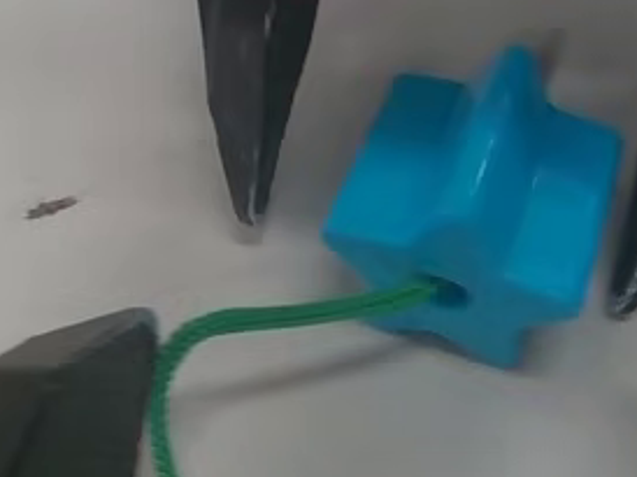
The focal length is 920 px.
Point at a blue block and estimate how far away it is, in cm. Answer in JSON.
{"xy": [477, 191], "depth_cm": 10.1}
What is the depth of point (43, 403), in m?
0.07
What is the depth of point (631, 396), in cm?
11.6
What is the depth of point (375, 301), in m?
0.11
